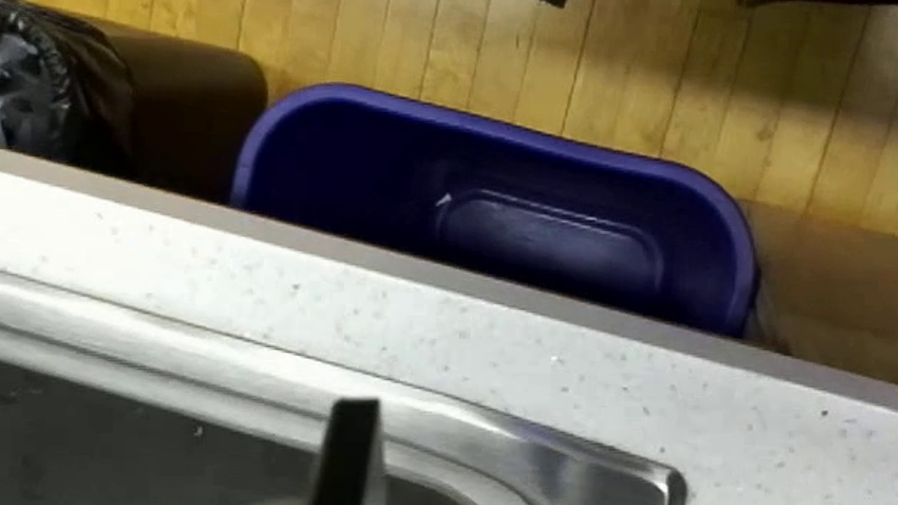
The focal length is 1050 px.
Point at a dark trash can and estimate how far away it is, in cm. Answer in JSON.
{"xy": [570, 217], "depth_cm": 111.9}
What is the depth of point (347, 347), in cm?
40.3
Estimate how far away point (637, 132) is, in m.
1.192
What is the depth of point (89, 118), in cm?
83.1
